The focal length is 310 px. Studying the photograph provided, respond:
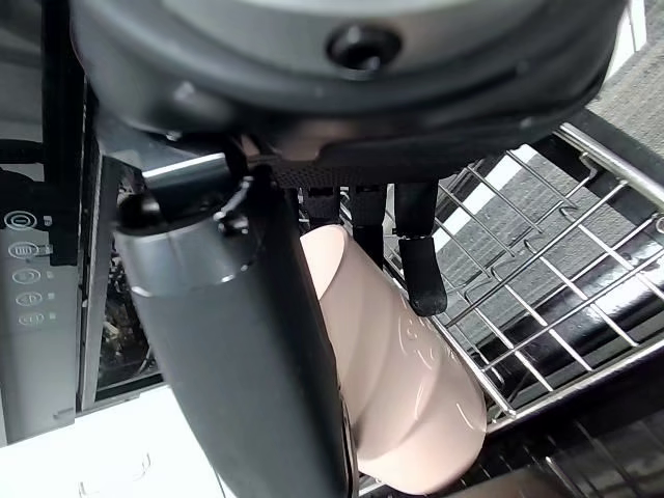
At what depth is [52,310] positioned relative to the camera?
10.12 inches

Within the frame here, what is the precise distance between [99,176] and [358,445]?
0.718 feet

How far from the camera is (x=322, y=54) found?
0.04 meters

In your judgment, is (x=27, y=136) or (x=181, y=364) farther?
(x=27, y=136)

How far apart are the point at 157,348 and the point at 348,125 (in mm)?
56

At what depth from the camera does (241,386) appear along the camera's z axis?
0.06 meters

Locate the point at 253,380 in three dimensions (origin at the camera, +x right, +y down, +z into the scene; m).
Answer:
(-0.016, 0.024, 0.064)

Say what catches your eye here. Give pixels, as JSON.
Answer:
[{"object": "rack wires", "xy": [540, 250]}, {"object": "cup", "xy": [399, 394]}]

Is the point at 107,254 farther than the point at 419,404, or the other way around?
the point at 107,254

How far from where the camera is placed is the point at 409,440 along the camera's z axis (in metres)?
0.12

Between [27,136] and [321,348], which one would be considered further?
[27,136]

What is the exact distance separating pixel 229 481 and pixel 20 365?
32.6 cm

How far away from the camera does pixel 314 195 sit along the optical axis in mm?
163

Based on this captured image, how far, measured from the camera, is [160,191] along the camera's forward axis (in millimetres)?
54

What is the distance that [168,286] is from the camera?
0.06 m

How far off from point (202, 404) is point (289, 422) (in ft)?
0.06

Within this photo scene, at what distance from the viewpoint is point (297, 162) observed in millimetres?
70

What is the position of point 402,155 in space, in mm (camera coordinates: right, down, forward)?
(14, -21, 64)
